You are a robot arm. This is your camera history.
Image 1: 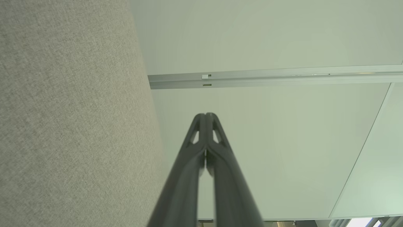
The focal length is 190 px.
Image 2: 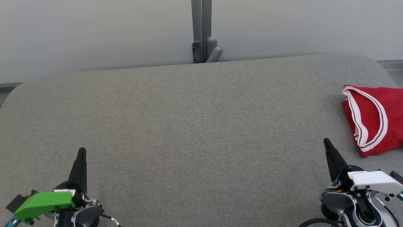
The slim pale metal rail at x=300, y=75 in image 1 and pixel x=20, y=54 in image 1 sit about 78.3cm from each other.
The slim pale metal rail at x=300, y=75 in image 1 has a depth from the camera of 71.2cm.
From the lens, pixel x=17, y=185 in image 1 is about 13.5cm away.
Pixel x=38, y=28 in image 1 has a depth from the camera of 14.9cm.
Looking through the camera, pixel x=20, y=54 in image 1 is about 13.6cm away.
